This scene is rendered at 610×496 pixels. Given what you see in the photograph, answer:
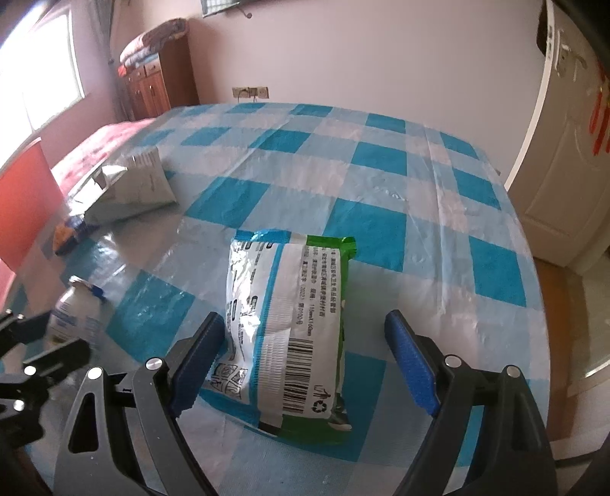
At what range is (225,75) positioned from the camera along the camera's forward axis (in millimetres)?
1317

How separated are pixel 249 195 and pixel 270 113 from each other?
0.653 feet

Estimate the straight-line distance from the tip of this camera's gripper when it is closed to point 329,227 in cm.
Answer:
6.3

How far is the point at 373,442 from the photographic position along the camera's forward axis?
0.08 meters

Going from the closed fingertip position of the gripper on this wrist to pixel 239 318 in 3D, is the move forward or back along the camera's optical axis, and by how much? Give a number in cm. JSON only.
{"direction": "back", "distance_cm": 3.7}

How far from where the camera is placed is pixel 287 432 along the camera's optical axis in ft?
0.28

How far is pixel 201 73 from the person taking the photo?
1.37m

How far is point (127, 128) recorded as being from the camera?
2.327 ft

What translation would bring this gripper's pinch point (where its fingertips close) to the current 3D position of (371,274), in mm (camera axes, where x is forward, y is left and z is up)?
(8, -37, 24)

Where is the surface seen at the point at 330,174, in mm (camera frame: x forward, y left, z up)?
(198, -20, 69)

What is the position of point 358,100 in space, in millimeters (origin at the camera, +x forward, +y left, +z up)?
(1108, -288, 860)

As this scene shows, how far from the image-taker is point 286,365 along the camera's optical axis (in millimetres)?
79

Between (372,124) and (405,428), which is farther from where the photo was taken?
(372,124)

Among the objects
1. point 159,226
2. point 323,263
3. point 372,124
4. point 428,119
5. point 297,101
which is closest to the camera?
point 323,263

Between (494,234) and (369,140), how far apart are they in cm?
16.9

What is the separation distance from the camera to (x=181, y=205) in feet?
0.58

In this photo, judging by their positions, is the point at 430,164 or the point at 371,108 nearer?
the point at 430,164

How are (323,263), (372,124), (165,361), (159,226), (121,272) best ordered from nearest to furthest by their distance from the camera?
1. (165,361)
2. (323,263)
3. (121,272)
4. (159,226)
5. (372,124)

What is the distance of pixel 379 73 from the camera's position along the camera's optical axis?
92.3cm

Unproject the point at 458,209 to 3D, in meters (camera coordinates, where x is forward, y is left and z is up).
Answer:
(0.175, -0.133, 0.038)

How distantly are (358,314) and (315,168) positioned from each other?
0.452ft

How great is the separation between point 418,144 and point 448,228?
0.484 feet

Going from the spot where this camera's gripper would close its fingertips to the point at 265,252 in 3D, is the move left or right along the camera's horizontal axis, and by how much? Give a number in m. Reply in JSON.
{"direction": "left", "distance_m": 0.020}

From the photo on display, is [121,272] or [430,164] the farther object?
[430,164]

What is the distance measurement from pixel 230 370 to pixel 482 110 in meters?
1.37

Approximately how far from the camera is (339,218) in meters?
0.17

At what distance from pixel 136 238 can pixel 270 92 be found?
1.57m
